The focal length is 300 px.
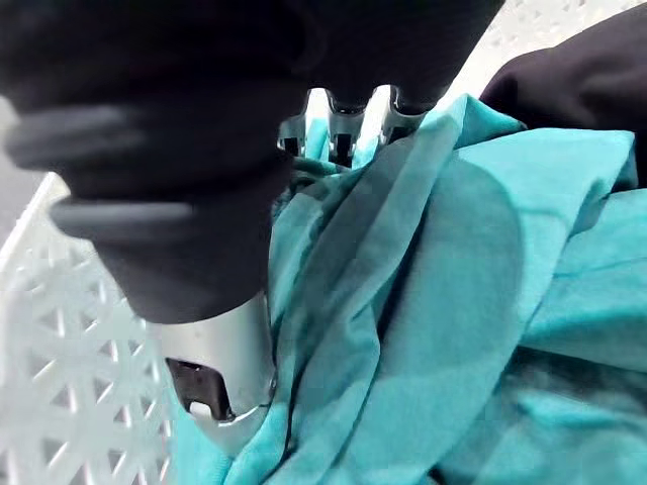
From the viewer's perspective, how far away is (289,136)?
0.446 feet

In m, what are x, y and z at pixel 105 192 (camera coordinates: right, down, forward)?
(-0.035, -0.010, 0.051)

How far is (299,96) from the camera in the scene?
0.061 metres

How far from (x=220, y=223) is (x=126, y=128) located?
0.064 ft

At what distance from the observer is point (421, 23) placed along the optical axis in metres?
0.065

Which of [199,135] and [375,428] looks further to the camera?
[375,428]

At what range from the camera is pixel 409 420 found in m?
0.076

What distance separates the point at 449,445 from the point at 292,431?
4.0 cm

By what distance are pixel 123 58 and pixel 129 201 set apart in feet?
0.074

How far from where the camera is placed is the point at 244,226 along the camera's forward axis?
5.8 cm

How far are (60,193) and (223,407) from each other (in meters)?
0.100

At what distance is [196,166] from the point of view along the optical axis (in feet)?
0.160

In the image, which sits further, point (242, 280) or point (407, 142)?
point (407, 142)

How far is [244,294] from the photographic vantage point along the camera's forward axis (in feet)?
0.220

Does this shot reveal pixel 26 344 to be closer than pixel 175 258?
No

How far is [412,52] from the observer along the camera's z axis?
0.072 metres

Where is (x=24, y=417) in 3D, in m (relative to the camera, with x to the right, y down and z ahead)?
(-0.080, 0.045, 0.082)
